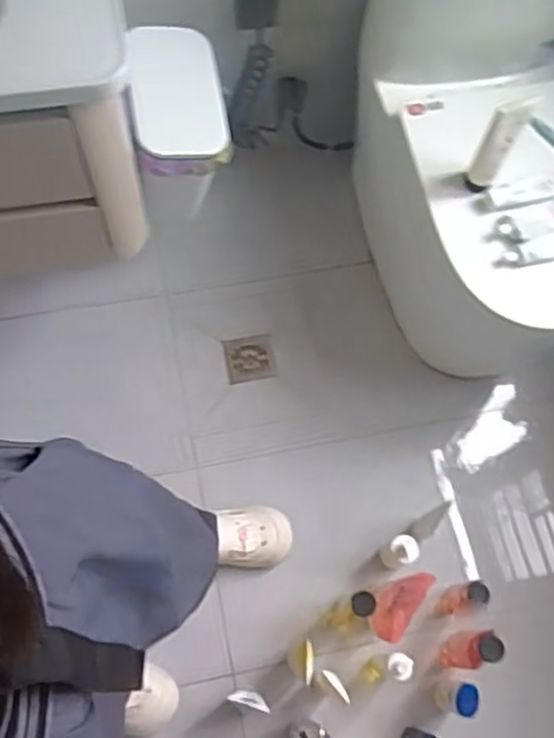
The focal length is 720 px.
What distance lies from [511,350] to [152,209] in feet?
2.709

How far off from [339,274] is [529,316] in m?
0.532

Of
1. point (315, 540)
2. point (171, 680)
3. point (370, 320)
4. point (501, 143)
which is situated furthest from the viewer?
point (370, 320)

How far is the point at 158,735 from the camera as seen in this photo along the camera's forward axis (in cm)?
128.7

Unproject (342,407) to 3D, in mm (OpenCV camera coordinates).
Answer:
(140, 83, 1525)

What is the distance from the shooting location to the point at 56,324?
1.528 m

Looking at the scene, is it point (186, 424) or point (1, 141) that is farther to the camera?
point (186, 424)

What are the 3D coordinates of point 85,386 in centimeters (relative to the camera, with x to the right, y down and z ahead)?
(-40.0, 3.6, 149.9)

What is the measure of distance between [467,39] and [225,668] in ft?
4.005

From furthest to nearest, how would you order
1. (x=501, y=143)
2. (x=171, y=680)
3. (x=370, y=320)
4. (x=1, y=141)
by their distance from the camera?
(x=370, y=320)
(x=171, y=680)
(x=501, y=143)
(x=1, y=141)

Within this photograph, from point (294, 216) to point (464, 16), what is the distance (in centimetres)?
57.5

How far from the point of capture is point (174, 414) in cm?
150.4

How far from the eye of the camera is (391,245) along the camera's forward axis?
62.94 inches

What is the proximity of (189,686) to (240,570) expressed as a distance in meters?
0.229

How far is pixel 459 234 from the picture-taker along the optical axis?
3.960 feet

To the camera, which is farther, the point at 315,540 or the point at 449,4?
the point at 315,540

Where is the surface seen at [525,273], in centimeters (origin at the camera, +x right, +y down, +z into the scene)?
(40.7, -15.7, 117.5)

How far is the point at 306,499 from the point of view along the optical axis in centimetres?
145.1

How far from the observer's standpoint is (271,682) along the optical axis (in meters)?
1.328

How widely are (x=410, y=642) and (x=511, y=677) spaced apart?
0.687ft

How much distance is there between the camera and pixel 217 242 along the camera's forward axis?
1692 millimetres

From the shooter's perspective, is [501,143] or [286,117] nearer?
[501,143]

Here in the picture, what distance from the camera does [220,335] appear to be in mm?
1564
